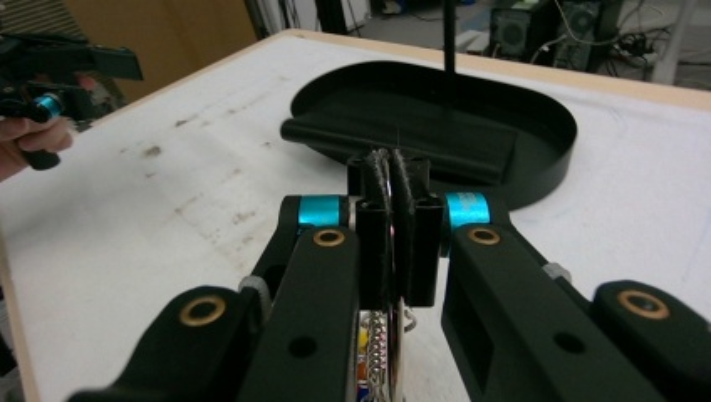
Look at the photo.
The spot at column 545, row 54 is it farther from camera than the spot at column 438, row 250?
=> Yes.
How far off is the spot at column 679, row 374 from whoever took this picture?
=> 4.6 centimeters.
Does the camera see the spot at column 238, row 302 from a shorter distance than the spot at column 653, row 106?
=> Yes.
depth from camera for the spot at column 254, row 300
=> 6.3 centimeters.
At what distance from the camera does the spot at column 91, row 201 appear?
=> 38.9 centimeters.
